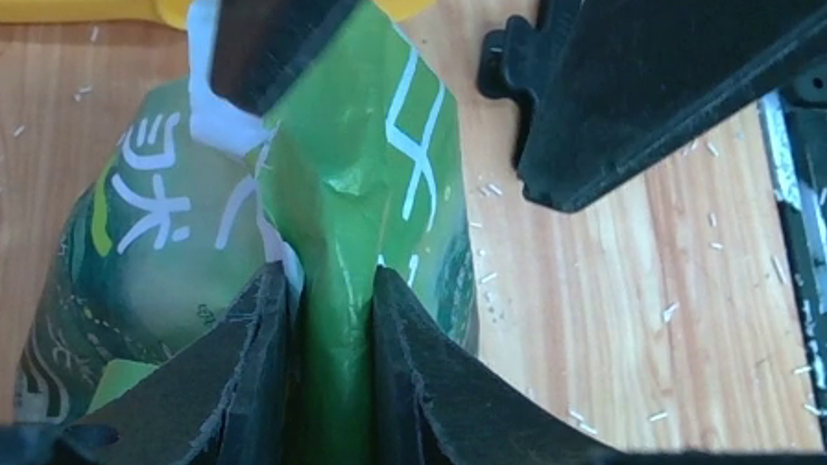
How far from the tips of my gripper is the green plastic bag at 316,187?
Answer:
Approximately 26 millimeters.
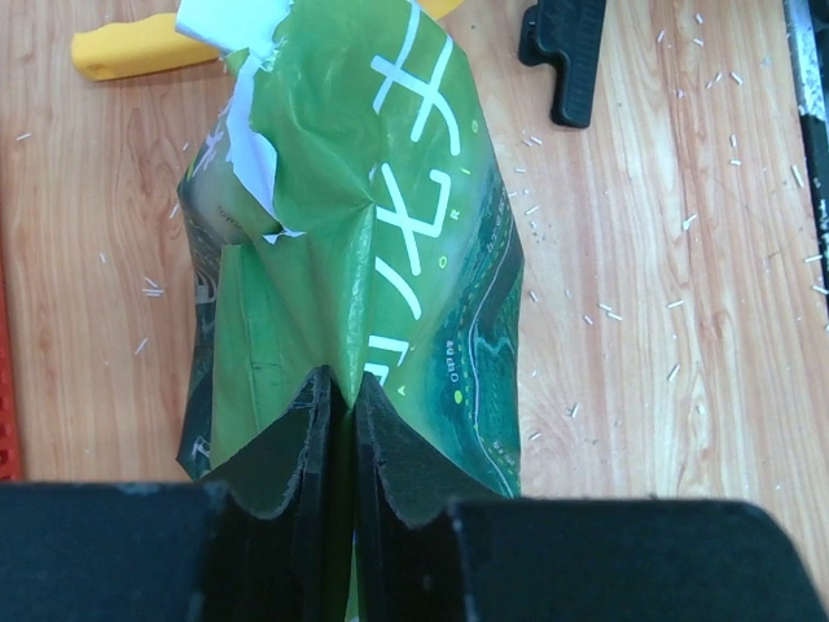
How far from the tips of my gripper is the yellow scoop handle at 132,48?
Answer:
Approximately 259 millimeters.
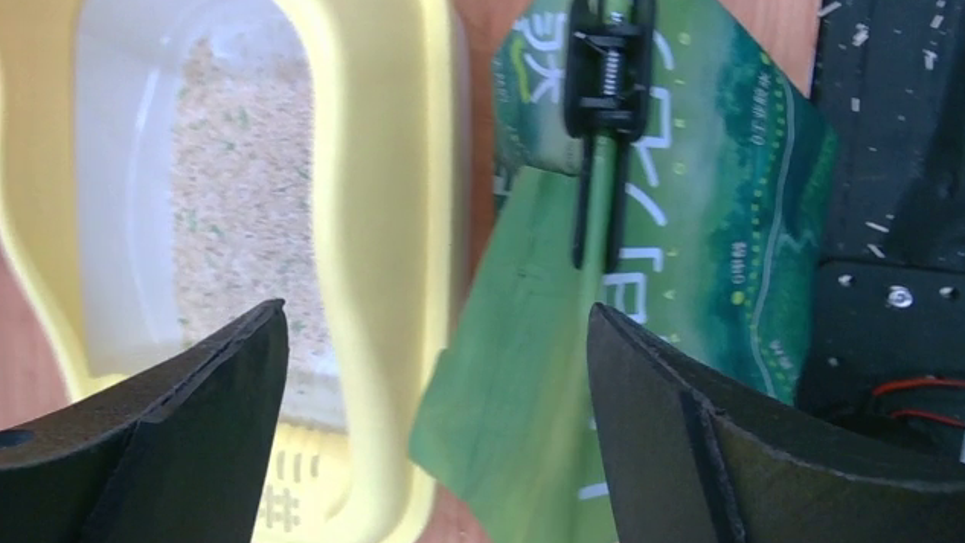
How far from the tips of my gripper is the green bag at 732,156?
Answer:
Approximately 130 millimeters.
